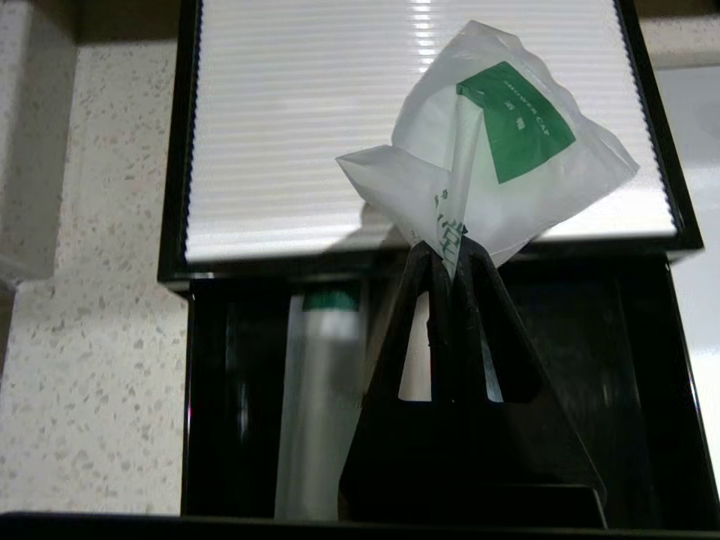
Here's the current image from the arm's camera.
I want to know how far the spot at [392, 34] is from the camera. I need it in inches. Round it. Looks like 9 in.
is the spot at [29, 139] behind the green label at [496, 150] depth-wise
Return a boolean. True
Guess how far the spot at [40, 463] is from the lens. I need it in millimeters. It's 234 mm away.
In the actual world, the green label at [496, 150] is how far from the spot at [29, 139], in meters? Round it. Looks like 0.25 m.
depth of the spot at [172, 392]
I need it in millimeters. Roughly 242 mm.
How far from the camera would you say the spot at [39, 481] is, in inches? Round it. I'd say 9 in.
